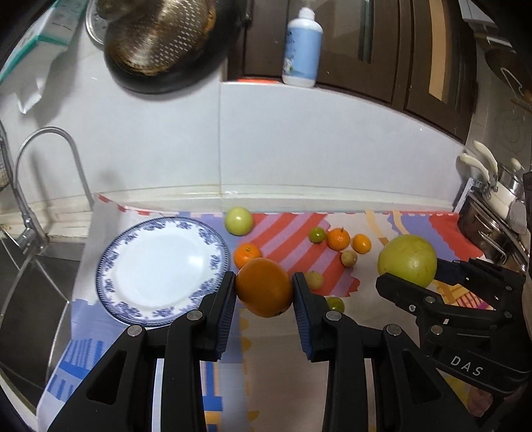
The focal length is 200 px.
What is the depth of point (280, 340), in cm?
21.1
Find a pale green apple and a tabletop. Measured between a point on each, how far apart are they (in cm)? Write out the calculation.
Pale green apple: at (238, 220), depth ≈ 33.1 cm
Tabletop: at (283, 366), depth ≈ 18.5 cm
Difference across the image ≈ 17.3 cm
Depth difference = 33.1 − 18.5 = 14.6 cm
Straight-line distance = √(difference across the image² + depth difference²) = √(17.3² + 14.6²) = 22.6 cm
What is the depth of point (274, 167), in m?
0.355
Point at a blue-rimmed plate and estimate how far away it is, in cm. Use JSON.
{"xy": [160, 266], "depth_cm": 27.7}
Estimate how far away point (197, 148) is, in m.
0.315
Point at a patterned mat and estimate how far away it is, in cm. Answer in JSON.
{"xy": [299, 239], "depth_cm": 35.1}
